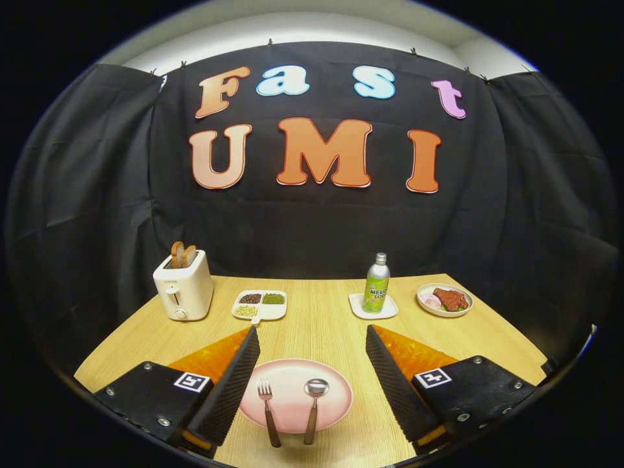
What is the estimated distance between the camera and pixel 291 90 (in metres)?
0.708

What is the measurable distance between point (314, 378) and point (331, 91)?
3.563 ft

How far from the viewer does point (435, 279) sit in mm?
738

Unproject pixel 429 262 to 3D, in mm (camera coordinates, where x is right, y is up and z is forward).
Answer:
(533, -141, 850)

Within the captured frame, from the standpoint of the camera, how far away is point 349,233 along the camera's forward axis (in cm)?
82.1

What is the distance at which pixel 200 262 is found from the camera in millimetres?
527

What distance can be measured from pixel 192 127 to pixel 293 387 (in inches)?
44.11

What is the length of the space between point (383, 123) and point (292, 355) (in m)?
0.952

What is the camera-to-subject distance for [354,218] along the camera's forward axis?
80.9 cm

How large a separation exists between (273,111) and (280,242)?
628 mm

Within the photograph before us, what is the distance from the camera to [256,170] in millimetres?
786

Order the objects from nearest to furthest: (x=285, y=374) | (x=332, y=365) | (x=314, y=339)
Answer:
(x=285, y=374)
(x=332, y=365)
(x=314, y=339)

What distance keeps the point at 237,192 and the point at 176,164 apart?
0.364 m

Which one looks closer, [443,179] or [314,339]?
[314,339]

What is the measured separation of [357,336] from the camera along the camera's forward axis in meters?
0.453

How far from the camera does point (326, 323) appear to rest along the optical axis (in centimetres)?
51.0

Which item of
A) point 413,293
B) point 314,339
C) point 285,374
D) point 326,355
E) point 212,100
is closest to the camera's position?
point 285,374

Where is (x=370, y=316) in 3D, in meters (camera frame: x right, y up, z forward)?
(0.163, -0.258, 0.531)

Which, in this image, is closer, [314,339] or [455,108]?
[314,339]

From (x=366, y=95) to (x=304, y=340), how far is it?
1.034m

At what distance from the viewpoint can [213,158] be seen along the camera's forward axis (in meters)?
0.777

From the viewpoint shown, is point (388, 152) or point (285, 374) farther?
point (388, 152)

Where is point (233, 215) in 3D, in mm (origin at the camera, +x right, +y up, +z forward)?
(-320, 89, 822)
